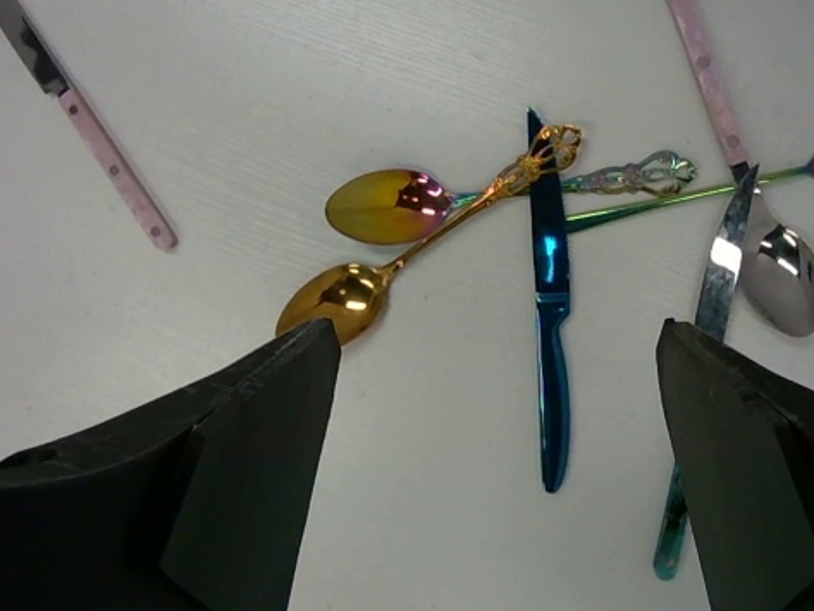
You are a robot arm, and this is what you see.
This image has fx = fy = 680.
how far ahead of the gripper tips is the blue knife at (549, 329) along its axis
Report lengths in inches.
5.2 inches forward.
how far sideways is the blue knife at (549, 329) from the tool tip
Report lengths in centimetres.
3.1 centimetres to the right or so.
